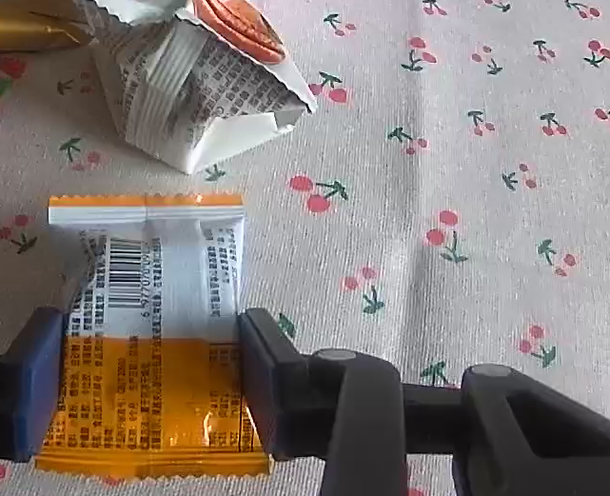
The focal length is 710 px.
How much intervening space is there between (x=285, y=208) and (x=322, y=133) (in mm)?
33

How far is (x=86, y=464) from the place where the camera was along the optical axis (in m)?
0.123

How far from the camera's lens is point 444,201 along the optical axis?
0.221 m

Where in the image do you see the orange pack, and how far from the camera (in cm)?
[152, 335], 13.6 cm

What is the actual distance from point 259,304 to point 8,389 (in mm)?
104

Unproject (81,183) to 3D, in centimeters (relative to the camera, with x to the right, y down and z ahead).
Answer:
(-6.7, -1.9, 20.4)

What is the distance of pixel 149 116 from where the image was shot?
185 millimetres

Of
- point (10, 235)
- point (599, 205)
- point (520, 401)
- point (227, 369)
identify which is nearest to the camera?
point (520, 401)

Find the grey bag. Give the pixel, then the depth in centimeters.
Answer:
(205,88), 17.3 centimeters

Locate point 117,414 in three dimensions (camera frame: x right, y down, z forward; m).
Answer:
(-0.034, 0.032, 0.128)

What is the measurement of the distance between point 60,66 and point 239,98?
0.091 meters

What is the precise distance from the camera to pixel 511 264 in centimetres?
21.2

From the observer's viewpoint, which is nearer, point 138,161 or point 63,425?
point 63,425

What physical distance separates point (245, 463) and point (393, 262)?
9.3 cm

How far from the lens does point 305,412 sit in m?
0.103

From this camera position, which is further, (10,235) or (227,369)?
(10,235)

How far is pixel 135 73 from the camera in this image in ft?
0.581

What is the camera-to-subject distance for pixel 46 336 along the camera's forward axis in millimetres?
112

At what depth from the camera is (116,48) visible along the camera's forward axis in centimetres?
18.0
